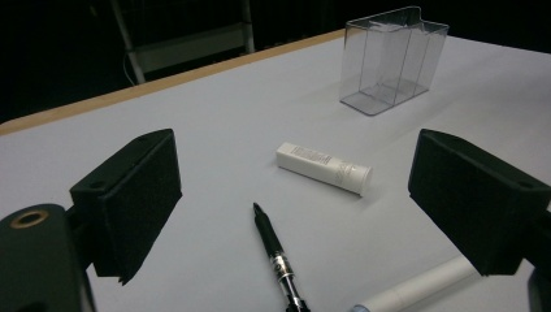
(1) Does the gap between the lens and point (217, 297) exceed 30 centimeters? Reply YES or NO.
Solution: NO
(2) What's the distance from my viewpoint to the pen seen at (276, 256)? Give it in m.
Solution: 0.194 meters
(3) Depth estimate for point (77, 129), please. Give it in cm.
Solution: 36.8 centimeters
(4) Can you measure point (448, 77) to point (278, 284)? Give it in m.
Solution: 0.423 meters
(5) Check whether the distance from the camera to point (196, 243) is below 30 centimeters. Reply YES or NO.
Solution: YES
